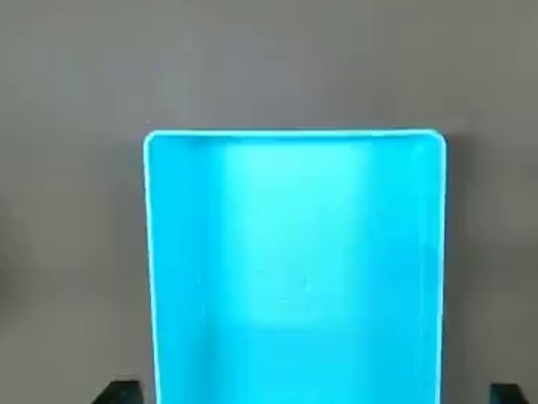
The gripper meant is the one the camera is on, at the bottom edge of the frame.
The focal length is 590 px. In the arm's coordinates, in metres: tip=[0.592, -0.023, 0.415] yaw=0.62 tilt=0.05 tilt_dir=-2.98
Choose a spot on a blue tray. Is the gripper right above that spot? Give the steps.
Blue tray: pixel (298, 239)
Where the gripper would land: (367, 209)
Error right in the picture ≈ -0.069 m
Error up in the picture ≈ -0.031 m
Picture right, in the arm's axes = (cos(yaw), sin(yaw)) = (cos(0.62), sin(0.62)) = (0.814, 0.581)
Picture up, in the arm's axes = (-sin(yaw), cos(yaw)) = (-0.581, 0.814)
Move = error right * picture right + error up * picture up = -0.069 * (0.814, 0.581) + (-0.031) * (-0.581, 0.814) = (-0.038, -0.065) m
New position = tip + move = (0.592, -0.023) + (-0.038, -0.065) = (0.554, -0.088) m
Distance to move = sqrt((-0.038)^2 + (-0.065)^2) = 0.075 m
Lined up (within 0.02 m)? 0.075 >= 0.02, so no
